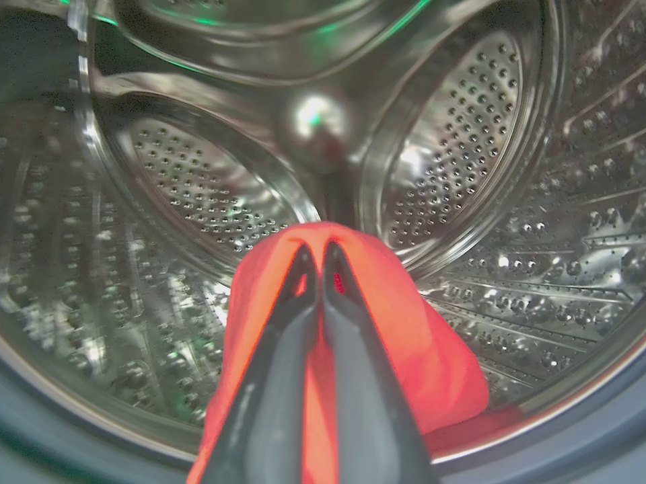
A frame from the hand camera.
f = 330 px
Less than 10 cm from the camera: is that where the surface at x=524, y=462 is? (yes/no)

no

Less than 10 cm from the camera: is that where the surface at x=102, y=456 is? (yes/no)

no

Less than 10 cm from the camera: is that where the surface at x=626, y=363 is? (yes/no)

no

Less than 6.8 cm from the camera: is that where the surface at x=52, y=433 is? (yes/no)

no

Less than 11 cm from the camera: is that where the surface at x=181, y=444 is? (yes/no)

no

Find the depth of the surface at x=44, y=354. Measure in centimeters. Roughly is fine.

17

